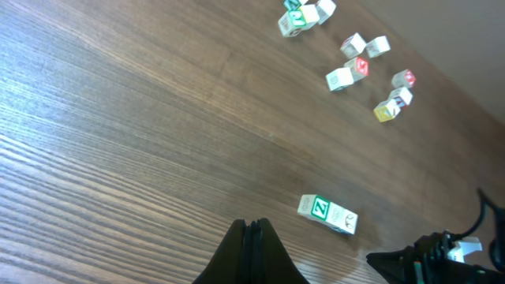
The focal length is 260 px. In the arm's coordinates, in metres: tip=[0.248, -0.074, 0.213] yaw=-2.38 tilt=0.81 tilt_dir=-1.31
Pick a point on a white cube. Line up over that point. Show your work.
White cube: at (339, 78)
Where the gripper would land: (162, 211)
Gap right in the image ~ 0.261 m
Gap up in the image ~ 0.218 m
Image right, in the arm's axes = (cos(yaw), sin(yaw)) = (cos(-2.38), sin(-2.38)) = (-0.724, -0.690)
Image up, in the arm's axes = (-sin(yaw), cos(yaw)) = (0.690, -0.724)
Move = gap right * image right + gap up * image up = 0.261 * (-0.724, -0.690) + 0.218 * (0.690, -0.724) = (-0.039, -0.338) m
Goal = tip + move = (0.248, -0.074) + (-0.039, -0.338) = (0.209, -0.412) m
Length of the move = sqrt((-0.039)**2 + (-0.338)**2) = 0.340 m
Already lined up (within 0.02 m)? 0.340 >= 0.02, so no
